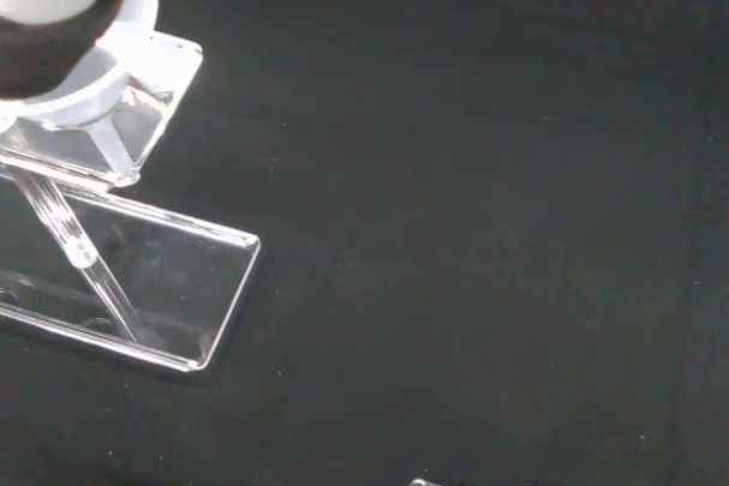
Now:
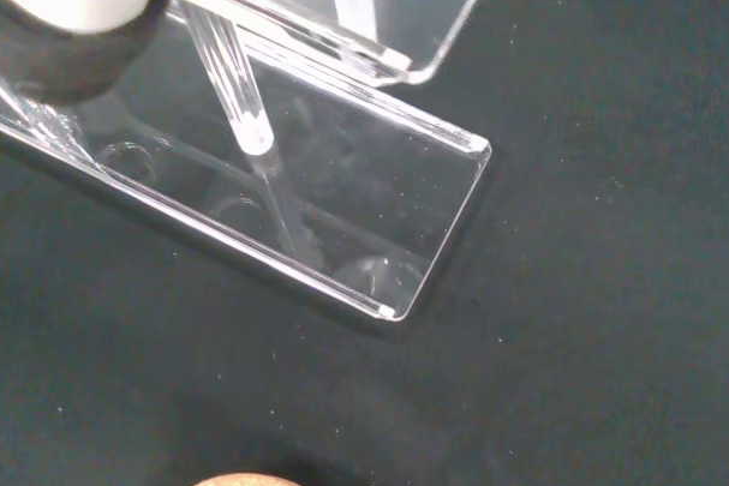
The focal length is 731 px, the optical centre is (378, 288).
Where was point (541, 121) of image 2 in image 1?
[294, 218]
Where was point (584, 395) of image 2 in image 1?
[340, 399]
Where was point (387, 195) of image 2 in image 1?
[187, 283]
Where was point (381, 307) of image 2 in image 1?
[189, 362]
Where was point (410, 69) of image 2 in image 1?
[118, 181]
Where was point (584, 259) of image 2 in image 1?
[333, 307]
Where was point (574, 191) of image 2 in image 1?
[322, 262]
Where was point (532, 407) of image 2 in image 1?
[305, 414]
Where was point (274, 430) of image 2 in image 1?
[112, 464]
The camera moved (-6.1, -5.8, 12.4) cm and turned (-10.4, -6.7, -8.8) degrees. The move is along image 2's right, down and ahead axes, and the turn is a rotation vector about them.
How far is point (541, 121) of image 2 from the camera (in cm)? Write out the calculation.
Match in image 1: (294, 218)
Lens distortion: small
Without the rotation = (294, 218) rotated by (10.4, 6.7, 8.8) degrees = (401, 75)
Disparity in x = 401 - 541 = -140 px
Pixels from centre = 401 - 378 = 23 px
Depth = (focal length * move right - pixels from centre * move ahead) / disparity = (731 * (-6.1) - 23 * 12.4) / (-140) = (-4459.1 - 285.2) / (-140) = -4744.3 / (-140) = 33.9 cm
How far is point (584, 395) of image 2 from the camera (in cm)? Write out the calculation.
Match in image 1: (340, 399)
Lens distortion: small
Without the rotation = (340, 399) rotated by (10.4, 6.7, 8.8) degrees = (419, 265)
Disparity in x = 419 - 584 = -165 px
Pixels from centre = 419 - 378 = 41 px
Depth = (focal length * move right - pixels from centre * move ahead) / disparity = (731 * (-6.1) - 41 * 12.4) / (-165) = (-4459.1 - 508.4) / (-165) = -4967.5 / (-165) = 30.1 cm
